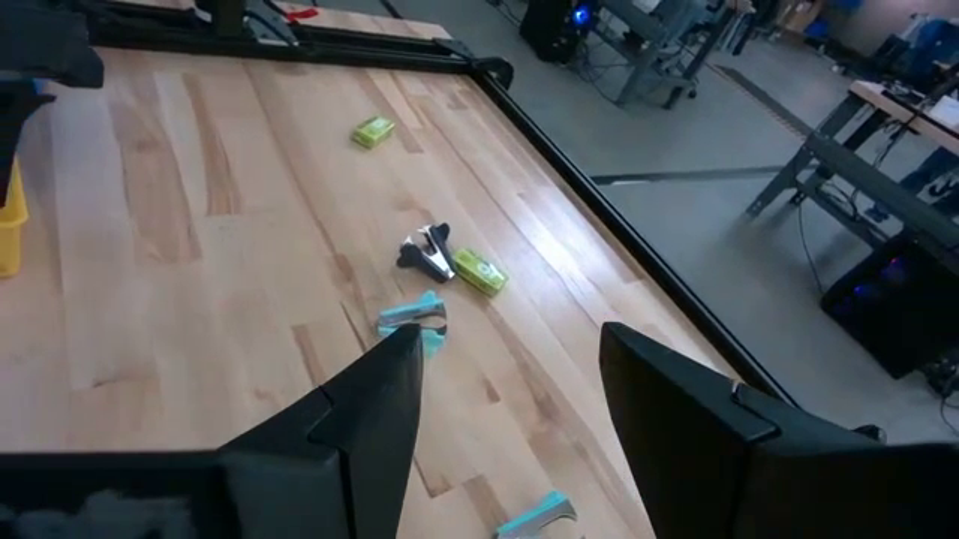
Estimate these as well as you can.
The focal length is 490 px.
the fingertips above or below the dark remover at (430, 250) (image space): below
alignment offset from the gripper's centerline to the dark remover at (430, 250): 5.4 cm to the left, 8.9 cm down
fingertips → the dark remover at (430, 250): 35.2 cm
